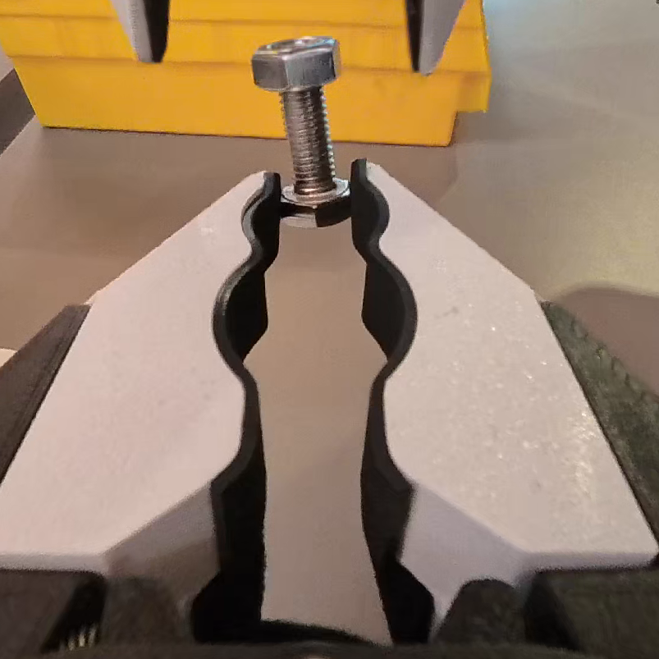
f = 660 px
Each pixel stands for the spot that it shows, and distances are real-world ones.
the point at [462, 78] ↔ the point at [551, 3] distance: 290 millimetres.
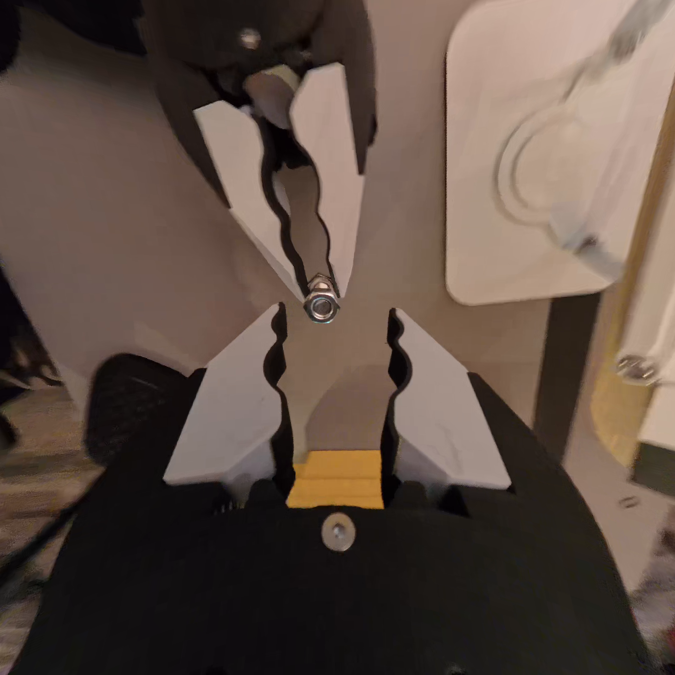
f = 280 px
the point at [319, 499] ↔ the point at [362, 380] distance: 134 millimetres.
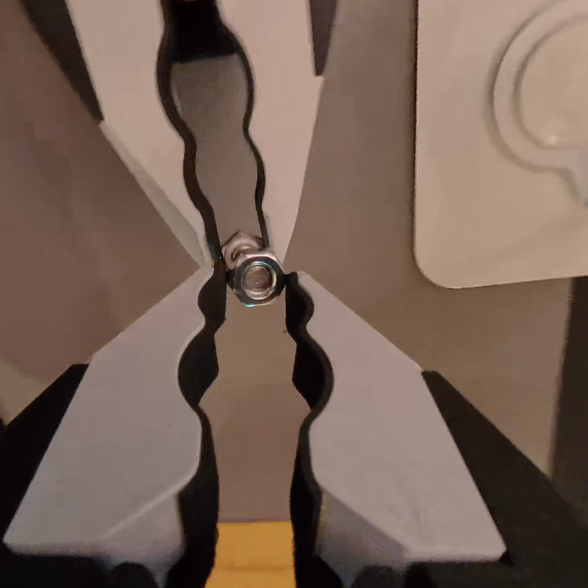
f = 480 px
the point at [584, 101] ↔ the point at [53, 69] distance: 298 millimetres.
